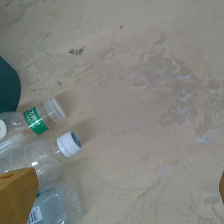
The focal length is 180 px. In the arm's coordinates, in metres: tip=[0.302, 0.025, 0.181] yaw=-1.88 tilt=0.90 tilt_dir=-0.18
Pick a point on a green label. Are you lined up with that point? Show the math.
Green label: at (36, 121)
Where the gripper would land if it went straight down: (148, 187)
Gap right in the picture ≈ -0.156 m
Gap up in the picture ≈ 0.085 m
Picture right, in the arm's axes = (cos(yaw), sin(yaw)) = (cos(-1.88), sin(-1.88)) = (-0.304, -0.953)
Picture up, in the arm's axes = (-sin(yaw), cos(yaw)) = (0.953, -0.304)
Move = gap right × picture right + gap up × picture up = -0.156 × (-0.304, -0.953) + 0.085 × (0.953, -0.304) = (0.128, 0.123) m
Goal = tip + move = (0.302, 0.025) + (0.128, 0.123) = (0.430, 0.148) m
Length of the move = √(0.128² + 0.123²) = 0.178 m
Lined up (within 0.02 m)? 0.178 ≥ 0.02, so no
